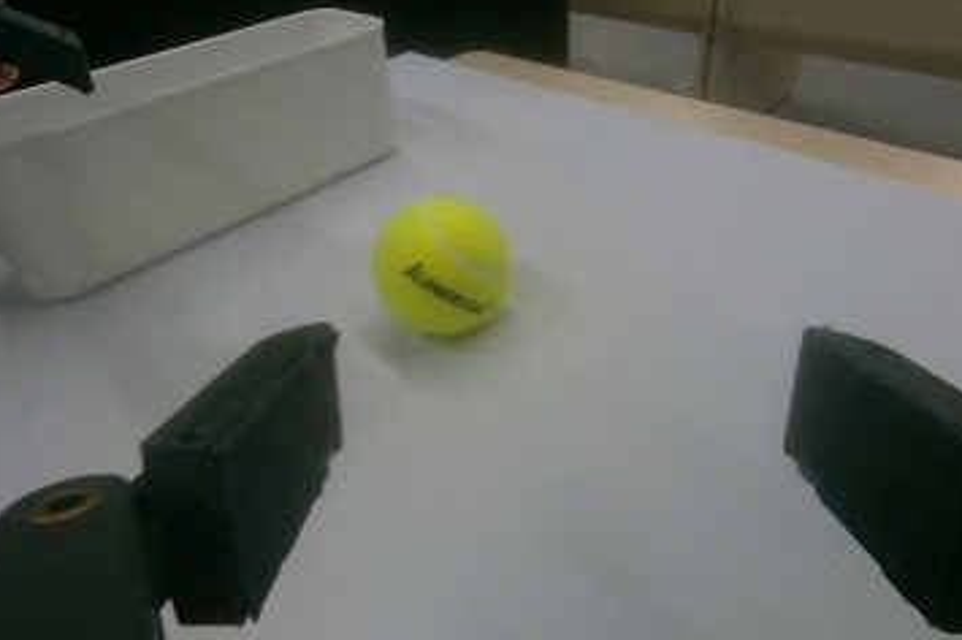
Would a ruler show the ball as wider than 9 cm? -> No
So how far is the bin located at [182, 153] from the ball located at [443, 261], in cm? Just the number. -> 20.8
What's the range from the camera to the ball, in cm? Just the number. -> 25.9
